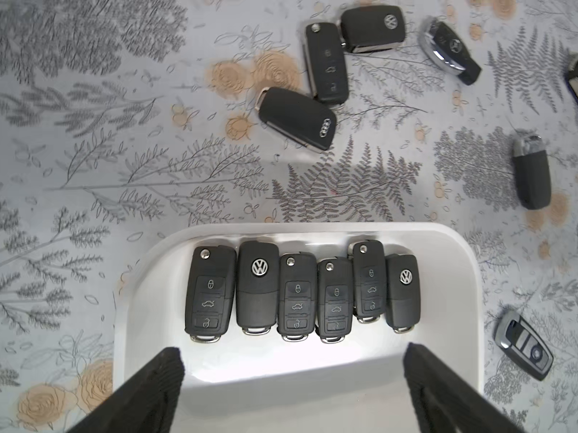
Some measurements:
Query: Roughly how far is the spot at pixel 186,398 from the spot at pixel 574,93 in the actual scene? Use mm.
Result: 540 mm
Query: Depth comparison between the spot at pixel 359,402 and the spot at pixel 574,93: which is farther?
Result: The spot at pixel 574,93 is deeper.
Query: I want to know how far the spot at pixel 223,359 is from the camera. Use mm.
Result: Roughly 199 mm from the viewpoint.
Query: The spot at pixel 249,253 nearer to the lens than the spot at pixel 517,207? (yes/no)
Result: yes
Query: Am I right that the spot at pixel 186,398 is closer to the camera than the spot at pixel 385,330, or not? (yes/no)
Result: yes
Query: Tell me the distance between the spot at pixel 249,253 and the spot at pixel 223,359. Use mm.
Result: I'd say 86 mm.
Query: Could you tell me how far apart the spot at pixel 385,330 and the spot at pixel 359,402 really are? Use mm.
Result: I'd say 64 mm.
